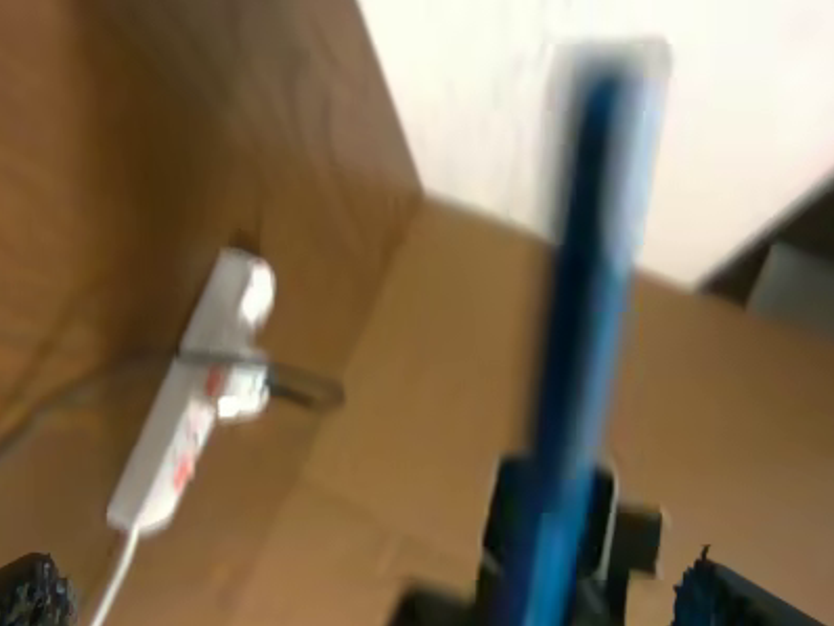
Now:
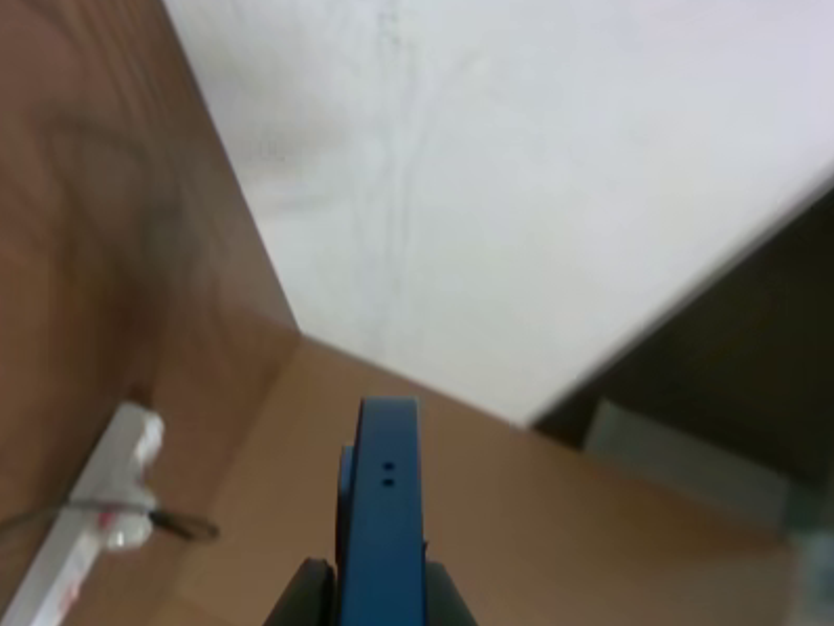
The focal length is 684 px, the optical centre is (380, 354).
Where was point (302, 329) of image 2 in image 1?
[426, 187]
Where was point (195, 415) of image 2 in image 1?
[310, 281]
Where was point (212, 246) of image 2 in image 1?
[318, 56]
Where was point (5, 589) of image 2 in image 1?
[112, 461]
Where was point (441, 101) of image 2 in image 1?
out of view
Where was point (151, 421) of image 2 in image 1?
[259, 270]
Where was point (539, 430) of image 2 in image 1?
[711, 291]
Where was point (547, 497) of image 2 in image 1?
[723, 371]
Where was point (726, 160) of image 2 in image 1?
out of view
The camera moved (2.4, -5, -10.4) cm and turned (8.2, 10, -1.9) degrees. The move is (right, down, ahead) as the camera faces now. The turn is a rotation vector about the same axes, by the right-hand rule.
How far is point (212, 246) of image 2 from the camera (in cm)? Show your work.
Match in image 1: (318, 56)
Lens distortion: small
With the camera's turn undone = (318, 56) rotated by (-8.2, -10, 1.9) degrees = (209, 156)
Shift in y = 156 − 246 = -90 px
Pixels from centre = 156 − 354 = -198 px
Depth = (focal length × move down − pixels from centre × move ahead) / shift = (684 × (-5) − (-198) × (-10.4)) / (-90) = (-3420 − 2059.2) / (-90) = -5479.2 / (-90) = 60.9 cm
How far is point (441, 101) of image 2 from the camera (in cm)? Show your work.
Match in image 1: out of view, so can't triangulate
Depth ≈ 36.3 cm
